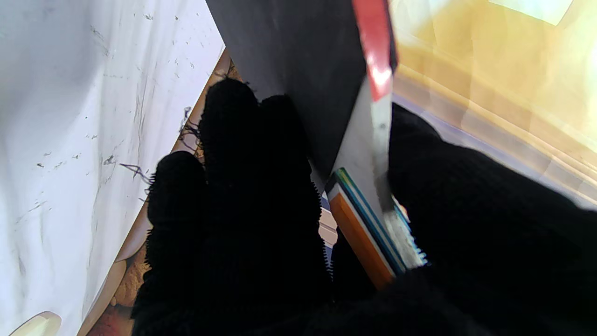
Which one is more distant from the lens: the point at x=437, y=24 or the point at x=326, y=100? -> point at x=437, y=24
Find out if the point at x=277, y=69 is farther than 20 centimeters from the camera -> no
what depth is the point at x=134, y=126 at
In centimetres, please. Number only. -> 28.8
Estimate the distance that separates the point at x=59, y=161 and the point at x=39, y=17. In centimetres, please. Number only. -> 11.6
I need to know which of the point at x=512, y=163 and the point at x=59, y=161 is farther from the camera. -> point at x=512, y=163
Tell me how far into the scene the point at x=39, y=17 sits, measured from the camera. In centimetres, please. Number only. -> 14.6
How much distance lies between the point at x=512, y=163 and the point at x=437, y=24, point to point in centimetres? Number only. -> 32.5
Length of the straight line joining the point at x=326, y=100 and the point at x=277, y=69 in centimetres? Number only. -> 3.4
